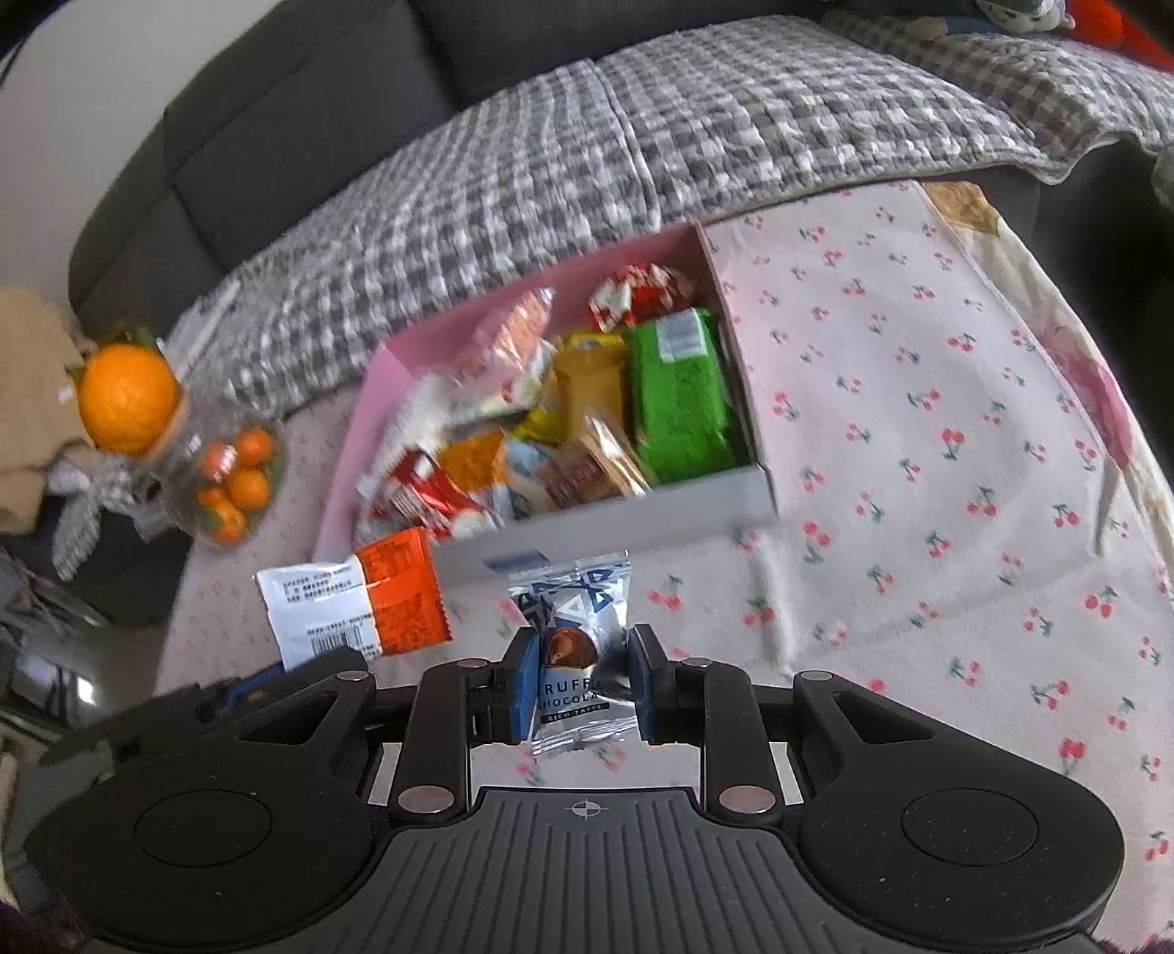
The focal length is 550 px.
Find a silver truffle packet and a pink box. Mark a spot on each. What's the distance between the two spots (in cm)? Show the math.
Silver truffle packet: pixel (577, 604), depth ~ 13.7 cm
Pink box: pixel (727, 501), depth ~ 22.1 cm
Gap in the image plane ~ 6.6 cm
Depth gap = 22.1 - 13.7 = 8.4 cm
Distance = sqrt(gap in the image plane**2 + depth gap**2) = sqrt(6.6**2 + 8.4**2) = 10.7 cm
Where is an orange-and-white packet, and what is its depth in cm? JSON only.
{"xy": [376, 604], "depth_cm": 19.7}
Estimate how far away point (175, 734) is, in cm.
15.7
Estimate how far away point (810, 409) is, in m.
0.257
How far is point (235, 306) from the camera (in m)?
0.683
